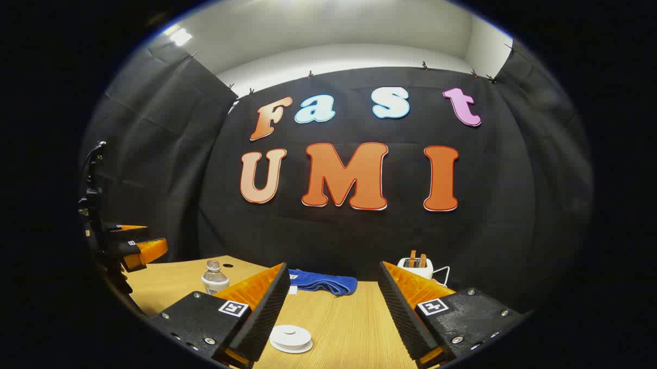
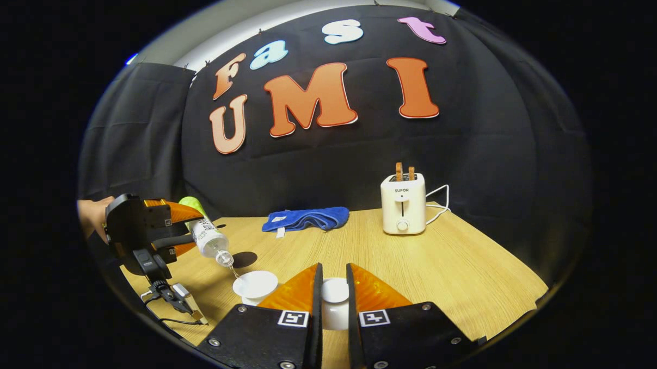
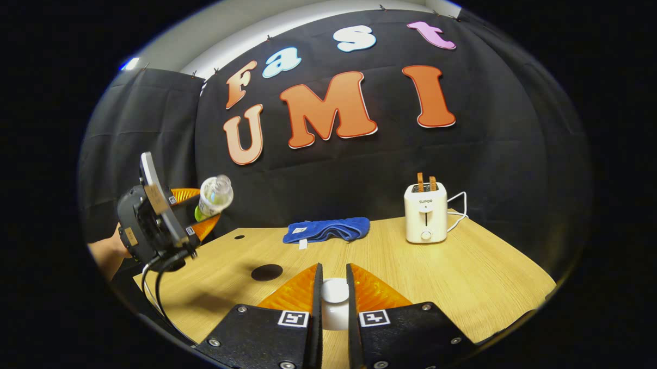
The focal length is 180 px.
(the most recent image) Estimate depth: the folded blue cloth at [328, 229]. 0.604 m
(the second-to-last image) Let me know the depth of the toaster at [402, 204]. 0.402 m
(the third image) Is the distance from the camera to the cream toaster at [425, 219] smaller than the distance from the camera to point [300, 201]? yes
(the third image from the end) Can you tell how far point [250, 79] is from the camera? 1.464 m
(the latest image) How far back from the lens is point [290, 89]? 0.672 m
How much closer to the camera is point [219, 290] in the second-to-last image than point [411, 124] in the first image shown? 0.432 m
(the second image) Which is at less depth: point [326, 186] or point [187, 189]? point [326, 186]
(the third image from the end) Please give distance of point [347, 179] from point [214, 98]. 1.420 m
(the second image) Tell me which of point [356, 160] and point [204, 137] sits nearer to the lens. point [356, 160]
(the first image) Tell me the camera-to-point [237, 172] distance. 0.941 m
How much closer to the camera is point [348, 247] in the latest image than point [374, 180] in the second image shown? 0.119 m
